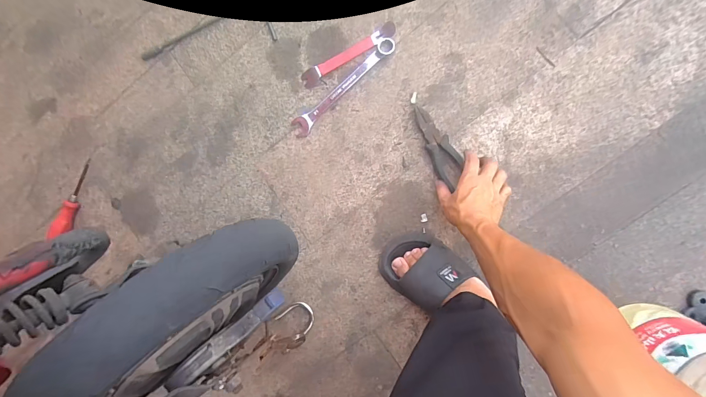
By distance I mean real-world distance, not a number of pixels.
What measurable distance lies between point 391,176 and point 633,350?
429 millimetres

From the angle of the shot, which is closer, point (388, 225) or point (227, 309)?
point (227, 309)

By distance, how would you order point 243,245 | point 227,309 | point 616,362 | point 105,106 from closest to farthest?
point 616,362
point 243,245
point 227,309
point 105,106

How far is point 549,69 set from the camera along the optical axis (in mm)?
568

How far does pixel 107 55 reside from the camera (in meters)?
0.71

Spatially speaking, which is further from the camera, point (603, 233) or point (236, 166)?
point (236, 166)

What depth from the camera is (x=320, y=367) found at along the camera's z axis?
24.94 inches

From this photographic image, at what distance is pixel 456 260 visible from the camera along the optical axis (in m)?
0.55

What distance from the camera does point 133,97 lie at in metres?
0.71

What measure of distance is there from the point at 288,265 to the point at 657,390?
428 millimetres

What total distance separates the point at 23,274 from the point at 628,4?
85.5 cm

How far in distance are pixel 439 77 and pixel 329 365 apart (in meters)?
0.58

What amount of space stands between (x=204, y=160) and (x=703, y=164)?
2.896ft

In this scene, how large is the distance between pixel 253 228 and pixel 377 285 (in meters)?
0.31

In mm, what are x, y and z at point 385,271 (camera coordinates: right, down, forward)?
(58, 131, 598)

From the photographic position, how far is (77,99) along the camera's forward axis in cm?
73.2

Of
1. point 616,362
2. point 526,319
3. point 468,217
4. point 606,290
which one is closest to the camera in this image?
point 616,362

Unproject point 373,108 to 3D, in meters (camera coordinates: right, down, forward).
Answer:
(0.038, -0.170, 0.621)

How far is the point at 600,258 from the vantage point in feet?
1.83

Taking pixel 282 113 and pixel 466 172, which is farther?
pixel 282 113

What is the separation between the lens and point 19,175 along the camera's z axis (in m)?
0.76

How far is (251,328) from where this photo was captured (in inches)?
15.89

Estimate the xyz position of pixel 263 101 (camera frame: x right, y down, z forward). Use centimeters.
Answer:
(-17.8, -19.3, 65.7)
